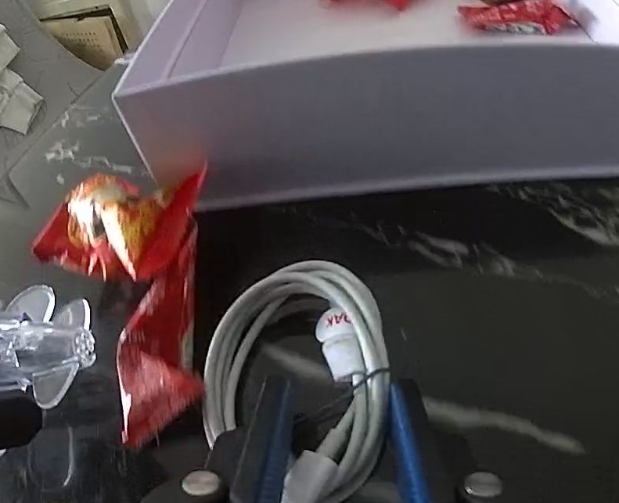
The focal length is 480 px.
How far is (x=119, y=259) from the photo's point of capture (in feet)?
0.492

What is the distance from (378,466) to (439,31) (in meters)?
0.225

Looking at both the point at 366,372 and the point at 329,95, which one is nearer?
the point at 366,372

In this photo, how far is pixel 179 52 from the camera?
20.3cm

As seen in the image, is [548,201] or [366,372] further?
[548,201]

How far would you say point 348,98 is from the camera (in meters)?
0.148

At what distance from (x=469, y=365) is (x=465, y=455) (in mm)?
47

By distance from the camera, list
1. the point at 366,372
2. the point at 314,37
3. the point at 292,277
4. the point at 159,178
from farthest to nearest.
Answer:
the point at 314,37 → the point at 159,178 → the point at 292,277 → the point at 366,372

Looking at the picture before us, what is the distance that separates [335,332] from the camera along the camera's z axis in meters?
0.132

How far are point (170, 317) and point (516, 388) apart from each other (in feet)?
0.342

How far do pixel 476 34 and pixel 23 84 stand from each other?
0.802 m

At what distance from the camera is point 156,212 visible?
14.8cm

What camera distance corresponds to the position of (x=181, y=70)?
0.203 meters

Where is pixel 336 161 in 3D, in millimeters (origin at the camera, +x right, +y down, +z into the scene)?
(9, -32, 169)

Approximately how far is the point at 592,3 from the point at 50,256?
29.3cm

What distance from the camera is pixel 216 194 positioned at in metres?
0.183

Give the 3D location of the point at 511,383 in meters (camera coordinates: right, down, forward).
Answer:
(0.057, 0.038, 0.125)

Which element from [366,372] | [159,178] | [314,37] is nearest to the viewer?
[366,372]

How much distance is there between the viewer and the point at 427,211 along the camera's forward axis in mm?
169

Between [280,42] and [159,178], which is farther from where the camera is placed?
[280,42]

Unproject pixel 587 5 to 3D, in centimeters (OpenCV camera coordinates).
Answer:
(15.6, -14.3, 21.5)

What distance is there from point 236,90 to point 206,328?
0.256 ft

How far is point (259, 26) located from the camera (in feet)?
0.922
